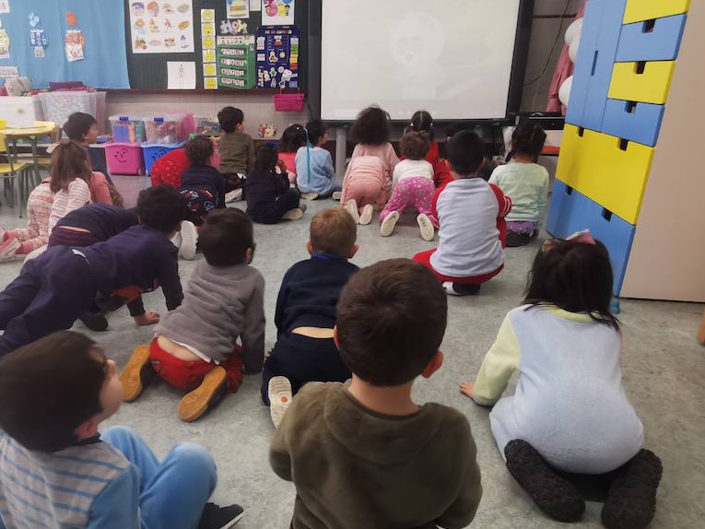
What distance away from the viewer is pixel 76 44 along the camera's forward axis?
610 cm

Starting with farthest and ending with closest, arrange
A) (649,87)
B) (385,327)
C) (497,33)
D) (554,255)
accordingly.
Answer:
(497,33)
(649,87)
(554,255)
(385,327)

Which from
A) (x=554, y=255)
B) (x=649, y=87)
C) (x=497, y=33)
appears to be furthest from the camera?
(x=497, y=33)

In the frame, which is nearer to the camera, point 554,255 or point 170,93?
point 554,255

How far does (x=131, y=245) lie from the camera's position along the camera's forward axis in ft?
7.20

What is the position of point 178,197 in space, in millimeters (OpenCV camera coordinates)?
(-740, -280, 2375)

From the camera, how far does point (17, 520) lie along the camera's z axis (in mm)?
1006

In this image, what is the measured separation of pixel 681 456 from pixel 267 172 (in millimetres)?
3158

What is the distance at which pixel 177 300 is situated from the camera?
7.57 feet

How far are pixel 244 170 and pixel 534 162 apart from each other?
2279mm

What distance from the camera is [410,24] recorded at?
560cm

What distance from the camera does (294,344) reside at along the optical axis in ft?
6.12

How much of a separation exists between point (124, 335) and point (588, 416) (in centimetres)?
188

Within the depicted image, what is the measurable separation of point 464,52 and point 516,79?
53 cm

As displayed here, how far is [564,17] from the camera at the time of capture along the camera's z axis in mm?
5751

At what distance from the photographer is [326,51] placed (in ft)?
18.8

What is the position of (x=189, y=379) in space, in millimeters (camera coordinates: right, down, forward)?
(-588, 411, 1990)

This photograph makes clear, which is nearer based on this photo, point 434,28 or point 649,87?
point 649,87

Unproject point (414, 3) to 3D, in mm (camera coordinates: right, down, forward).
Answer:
(498, -2328, 5534)

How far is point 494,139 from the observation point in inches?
234

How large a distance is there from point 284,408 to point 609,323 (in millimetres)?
954

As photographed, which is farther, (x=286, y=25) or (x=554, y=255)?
(x=286, y=25)

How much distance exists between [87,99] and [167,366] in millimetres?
4960
